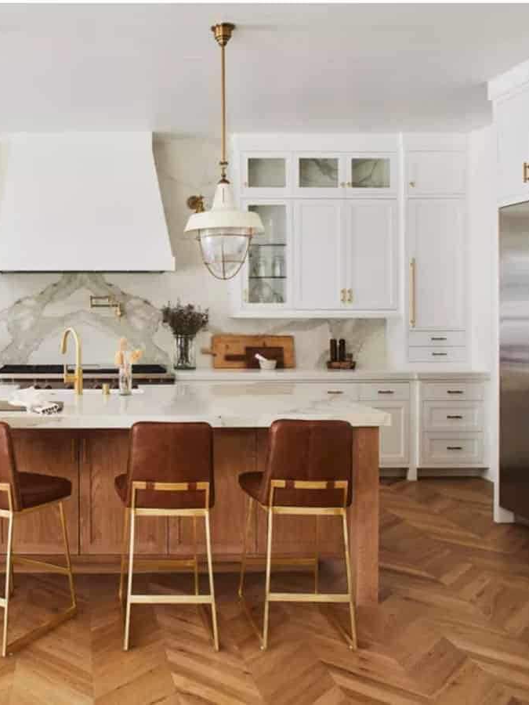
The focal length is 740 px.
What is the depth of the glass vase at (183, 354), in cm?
620.7
